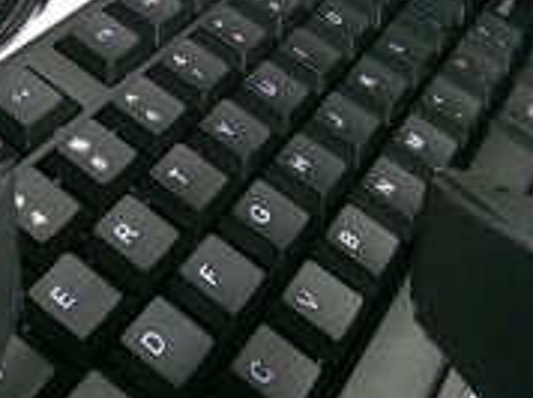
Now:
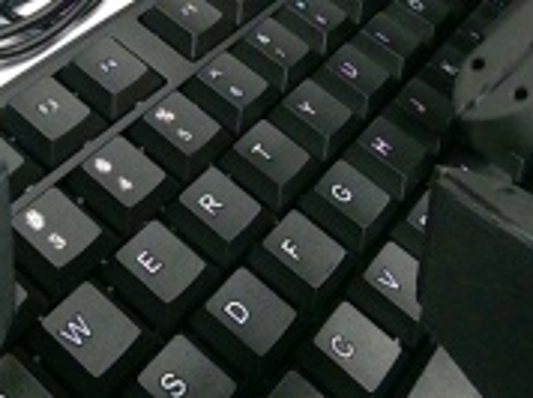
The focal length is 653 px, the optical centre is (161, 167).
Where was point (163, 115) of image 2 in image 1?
[78, 143]
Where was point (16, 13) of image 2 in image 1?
out of view
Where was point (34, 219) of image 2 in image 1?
out of view
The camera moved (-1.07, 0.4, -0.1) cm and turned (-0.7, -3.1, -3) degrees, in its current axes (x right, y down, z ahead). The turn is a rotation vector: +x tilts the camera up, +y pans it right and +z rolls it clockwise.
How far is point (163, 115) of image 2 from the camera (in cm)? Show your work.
In image 1: (78, 143)
Lens distortion: small
Corrected for the turn = (78, 143) rotated by (0.7, 3.1, 3) degrees = (115, 132)
Disparity in x = 115 - 163 = -48 px
Pixels from centre = 115 - 161 = -46 px
Depth = (focal length * move right - pixels from centre * move ahead) / disparity = (653 * (-1.07) - (-46) * (-0.1)) / (-48) = (-698.71 - 4.6) / (-48) = -703.31 / (-48) = 14.7 cm
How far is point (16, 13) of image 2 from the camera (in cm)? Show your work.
In image 1: out of view, so can't triangulate
Estimated depth: about 18.0 cm
